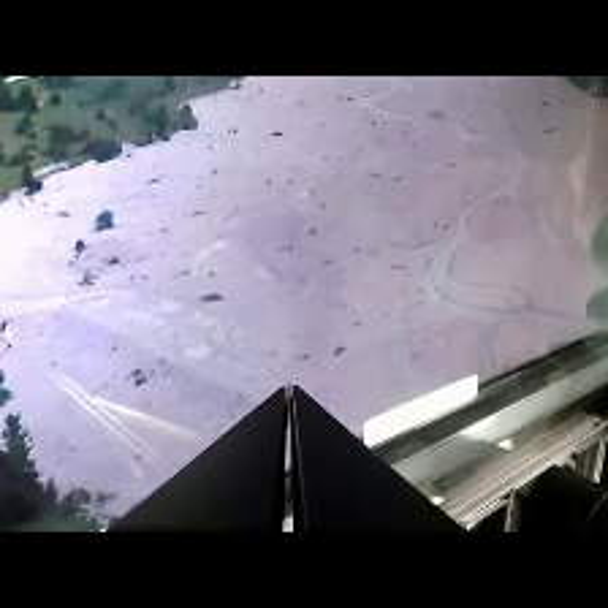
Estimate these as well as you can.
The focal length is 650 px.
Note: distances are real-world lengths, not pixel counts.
1. What is the distance between the point at [536, 237] and the point at [541, 468], measured point to point? No need to be exact.
Approx. 275 mm
2. So how far away from us is the point at [541, 468] in this picture? No need to be exact.
Approx. 736 mm
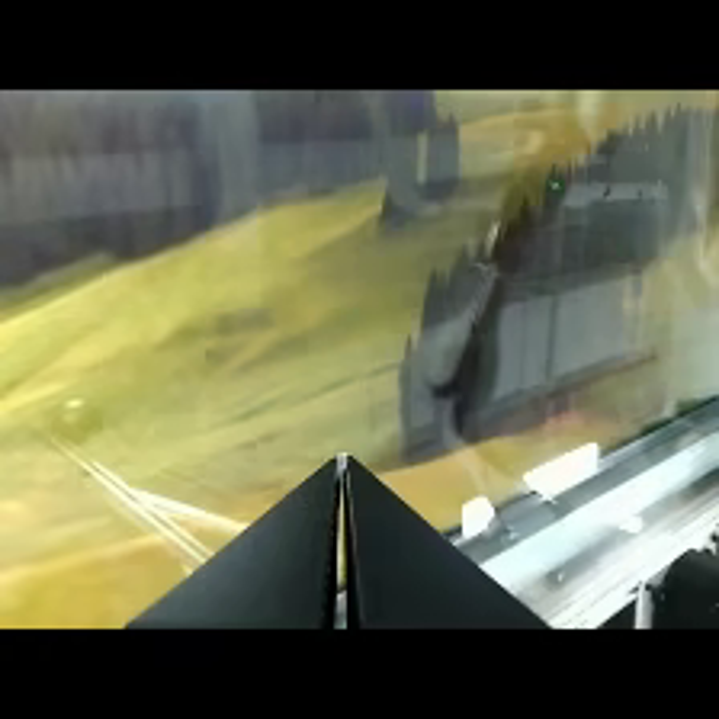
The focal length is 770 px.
3. What is the distance between the point at [261, 197] and the point at [235, 184], measured point to point? No need to be exact.
Approx. 16 mm
4. So how far away from us is the point at [223, 425] in this picture? No need to be exact.
Approx. 403 mm
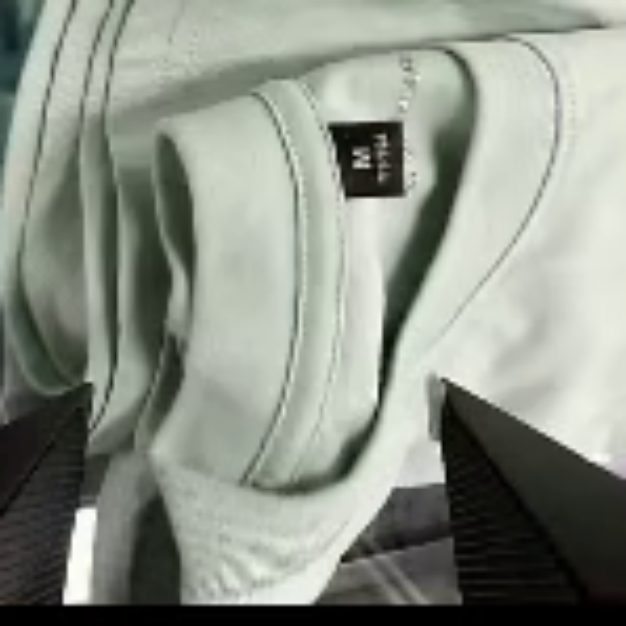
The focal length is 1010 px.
5. What is the distance between the point at [123, 153] and the point at [56, 161], measured point to point? No need to be exact.
Approx. 17 mm
6. So how far away from us is the point at [350, 565] in this picture? No need to be exact.
Approx. 357 mm
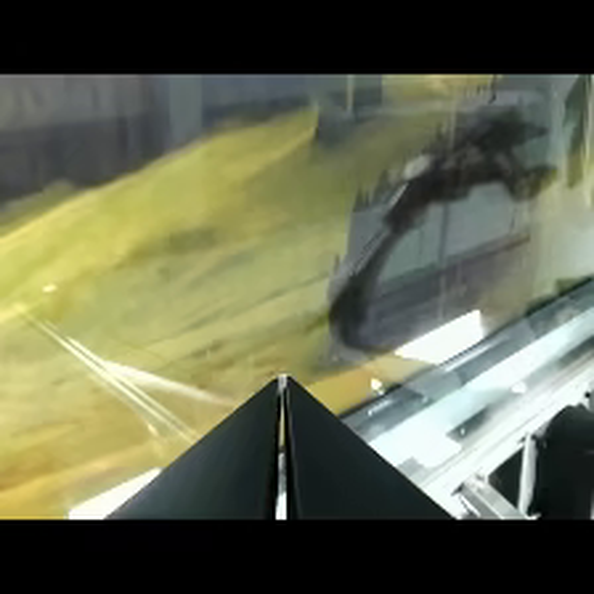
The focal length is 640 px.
7. What is the distance between the point at [224, 359] and the point at [396, 438], measured point to point? No need to be exact.
Approx. 218 mm
8. So how far away from us is the point at [224, 359] in this picture? No need to be exact.
Approx. 421 mm
